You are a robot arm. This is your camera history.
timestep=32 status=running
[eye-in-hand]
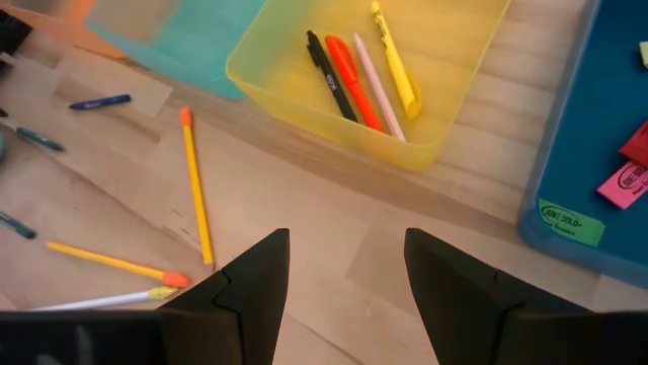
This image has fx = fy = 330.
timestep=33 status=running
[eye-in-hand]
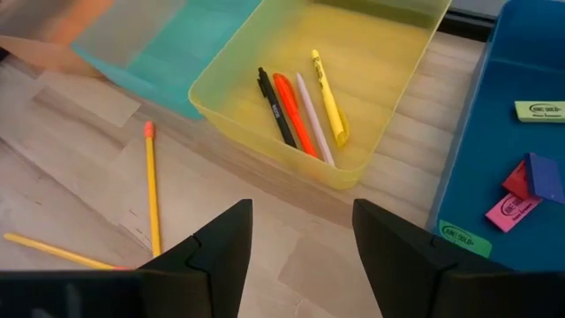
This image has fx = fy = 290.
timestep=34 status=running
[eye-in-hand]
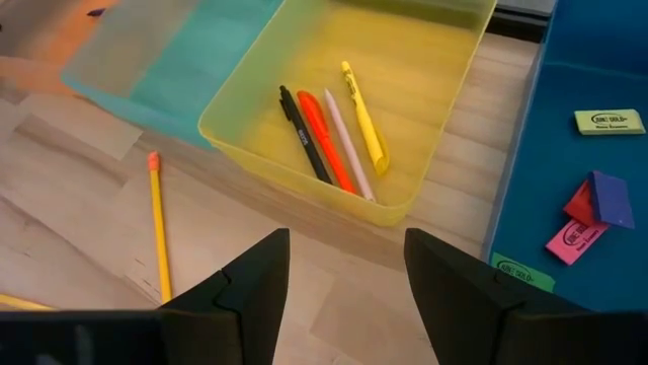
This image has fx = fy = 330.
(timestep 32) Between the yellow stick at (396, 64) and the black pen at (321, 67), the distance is 7 cm.
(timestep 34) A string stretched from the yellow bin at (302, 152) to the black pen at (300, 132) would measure 2 cm.
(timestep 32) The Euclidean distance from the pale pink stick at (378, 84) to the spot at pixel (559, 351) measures 27 cm.
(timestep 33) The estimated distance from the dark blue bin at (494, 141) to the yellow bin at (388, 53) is 15 cm.
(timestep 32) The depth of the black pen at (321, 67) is 32 cm.
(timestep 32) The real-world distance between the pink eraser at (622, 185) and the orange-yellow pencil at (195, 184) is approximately 34 cm.
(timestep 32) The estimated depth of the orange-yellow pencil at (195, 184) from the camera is 31 cm.
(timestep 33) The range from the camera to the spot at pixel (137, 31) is 42 cm.
